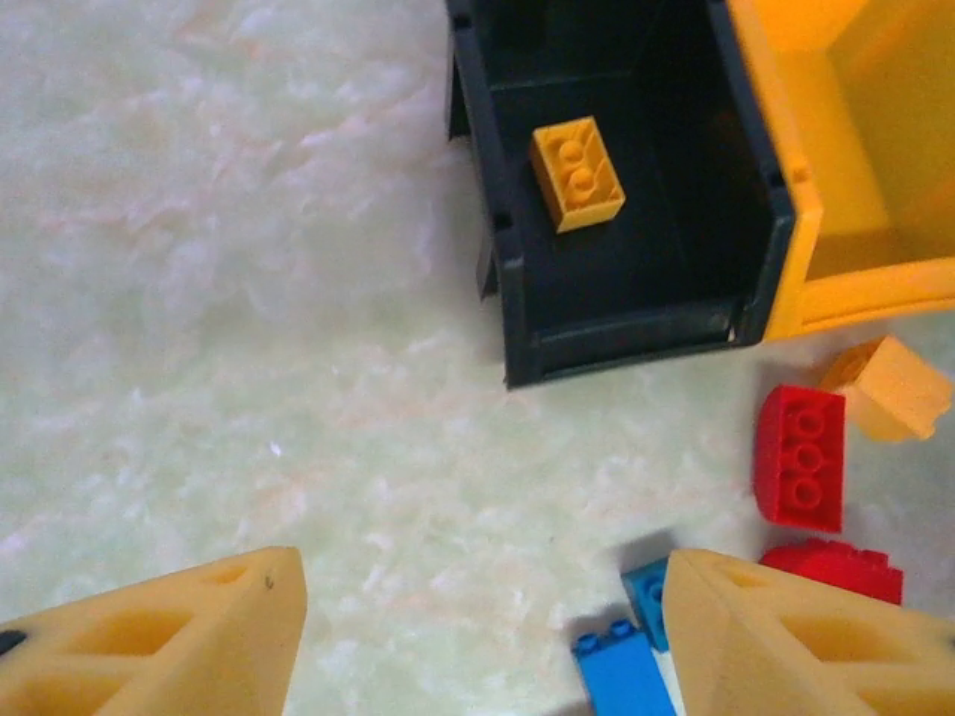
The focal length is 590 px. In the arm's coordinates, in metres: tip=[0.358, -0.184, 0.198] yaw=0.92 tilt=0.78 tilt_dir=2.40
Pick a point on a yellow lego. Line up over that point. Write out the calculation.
Yellow lego: pixel (578, 173)
Spot straight below the gripper: (451, 524)
Offset right in the image ≈ 0.058 m
Offset up in the image ≈ 0.167 m
Image right, in the arm's axes = (cos(yaw), sin(yaw)) = (cos(0.92), sin(0.92)) = (0.606, 0.796)
Image up, in the arm's axes = (-sin(yaw), cos(yaw)) = (-0.796, 0.606)
Move = offset right × image right + offset up × image up = 0.058 × (0.606, 0.796) + 0.167 × (-0.796, 0.606) = (-0.098, 0.147) m
Target = tip + move = (0.358, -0.184) + (-0.098, 0.147) = (0.260, -0.037) m
Length of the move = √((-0.098)² + 0.147²) = 0.177 m
Lined up already (within 0.02 m)? 0.177 ≥ 0.02, so no
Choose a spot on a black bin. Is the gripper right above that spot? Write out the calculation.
Black bin: pixel (515, 322)
Spot straight below the gripper: (451, 524)
Offset right in the image ≈ 0.022 m
Offset up in the image ≈ 0.078 m
Image right, in the arm's axes = (cos(yaw), sin(yaw)) = (cos(0.92), sin(0.92)) = (0.606, 0.796)
Image up, in the arm's axes = (-sin(yaw), cos(yaw)) = (-0.796, 0.606)
Move = offset right × image right + offset up × image up = 0.022 × (0.606, 0.796) + 0.078 × (-0.796, 0.606) = (-0.049, 0.065) m
Target = tip + move = (0.358, -0.184) + (-0.049, 0.065) = (0.309, -0.119) m
Length of the move = √((-0.049)² + 0.065²) = 0.081 m
Lined up (within 0.02 m)? 0.081 ≥ 0.02, so no
